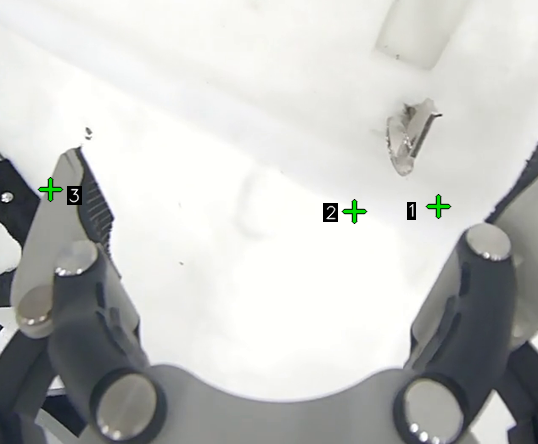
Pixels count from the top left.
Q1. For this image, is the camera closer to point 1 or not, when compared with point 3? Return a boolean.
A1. false

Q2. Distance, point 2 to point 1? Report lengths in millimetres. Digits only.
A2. 43

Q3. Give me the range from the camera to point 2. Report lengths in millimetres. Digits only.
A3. 215

